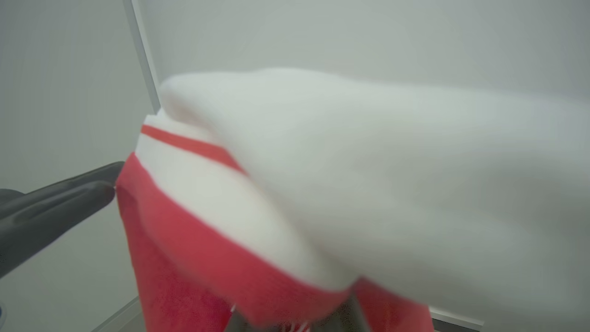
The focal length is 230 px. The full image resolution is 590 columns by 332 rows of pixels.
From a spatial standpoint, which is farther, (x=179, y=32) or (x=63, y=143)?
(x=179, y=32)

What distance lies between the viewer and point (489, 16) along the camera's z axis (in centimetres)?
34.8

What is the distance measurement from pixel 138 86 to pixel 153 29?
0.617 ft

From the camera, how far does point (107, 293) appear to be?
26.88 inches

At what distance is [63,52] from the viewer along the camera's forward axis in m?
0.467

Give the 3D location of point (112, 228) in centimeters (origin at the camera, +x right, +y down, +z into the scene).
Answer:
(-54.8, 13.5, 66.8)

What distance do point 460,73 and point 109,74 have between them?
78.7 centimetres

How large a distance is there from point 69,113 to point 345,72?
24.82 inches

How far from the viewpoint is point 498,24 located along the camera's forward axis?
34.7cm

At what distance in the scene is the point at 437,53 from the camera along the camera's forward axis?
40.4cm

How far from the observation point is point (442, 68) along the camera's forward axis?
1.340 ft

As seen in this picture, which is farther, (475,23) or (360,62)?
(360,62)

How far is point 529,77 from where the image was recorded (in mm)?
351

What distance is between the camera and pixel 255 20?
0.551 metres

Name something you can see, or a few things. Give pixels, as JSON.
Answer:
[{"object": "garment", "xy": [368, 175]}]

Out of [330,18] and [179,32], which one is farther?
[179,32]

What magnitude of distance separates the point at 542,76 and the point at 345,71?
33.1 centimetres

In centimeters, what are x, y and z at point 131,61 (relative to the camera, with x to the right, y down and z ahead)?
(-44.8, -33.3, 60.6)
